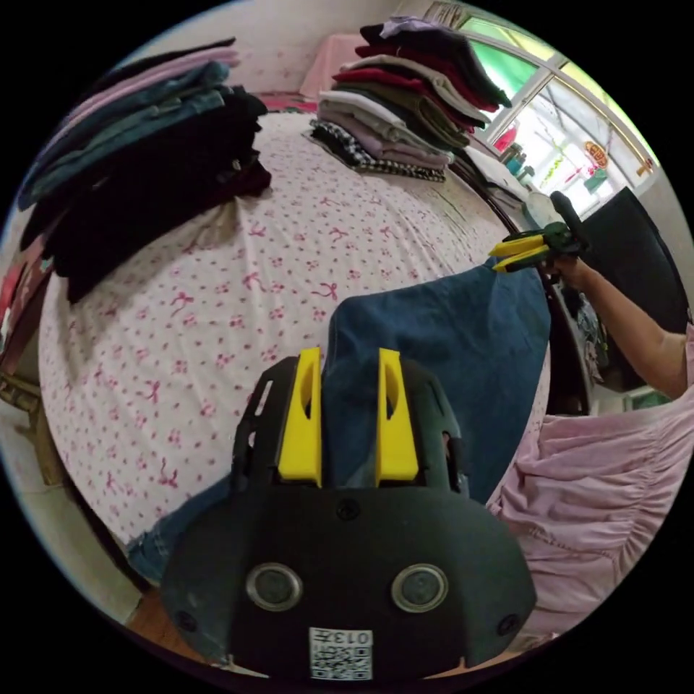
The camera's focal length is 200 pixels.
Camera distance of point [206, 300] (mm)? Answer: 195mm
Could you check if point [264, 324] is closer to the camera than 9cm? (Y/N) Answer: N
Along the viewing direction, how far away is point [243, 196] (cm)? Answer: 24.4cm
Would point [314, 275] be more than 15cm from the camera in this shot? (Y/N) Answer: Y
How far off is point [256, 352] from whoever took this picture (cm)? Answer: 19.9cm
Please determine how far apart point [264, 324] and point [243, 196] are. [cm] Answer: 23.7cm
